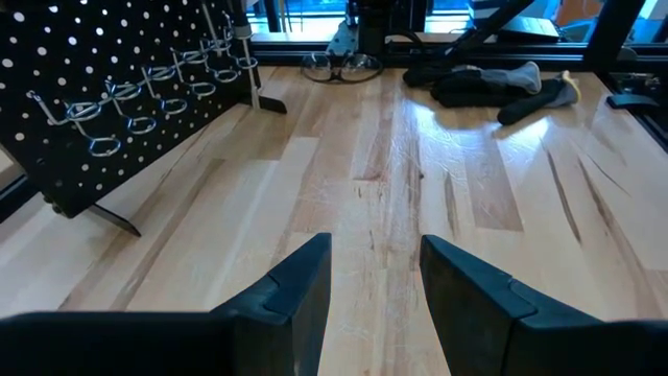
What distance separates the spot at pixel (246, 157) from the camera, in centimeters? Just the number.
42.4
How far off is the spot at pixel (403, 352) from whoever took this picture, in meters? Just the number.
0.241
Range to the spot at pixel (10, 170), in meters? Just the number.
0.425
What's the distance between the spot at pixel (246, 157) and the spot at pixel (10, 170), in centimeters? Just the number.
30.2
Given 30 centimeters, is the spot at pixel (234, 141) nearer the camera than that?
no
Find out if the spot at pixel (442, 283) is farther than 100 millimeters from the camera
no
